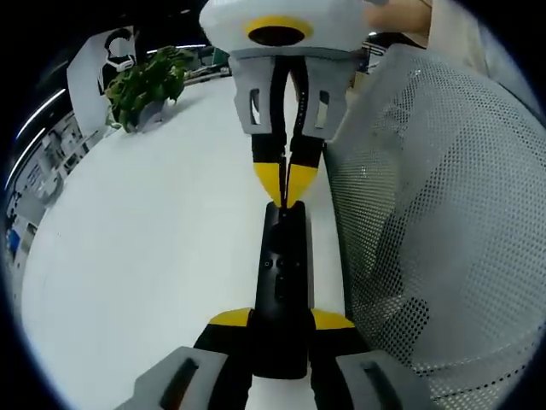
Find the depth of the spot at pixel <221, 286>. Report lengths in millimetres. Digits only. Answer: 139
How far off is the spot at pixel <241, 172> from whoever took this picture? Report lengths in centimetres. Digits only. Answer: 23.0
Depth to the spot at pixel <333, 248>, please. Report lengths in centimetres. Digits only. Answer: 15.7
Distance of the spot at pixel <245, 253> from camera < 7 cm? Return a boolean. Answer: False
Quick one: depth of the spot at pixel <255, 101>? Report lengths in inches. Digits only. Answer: 4.2
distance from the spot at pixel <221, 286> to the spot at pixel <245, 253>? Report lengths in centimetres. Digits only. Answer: 3.7
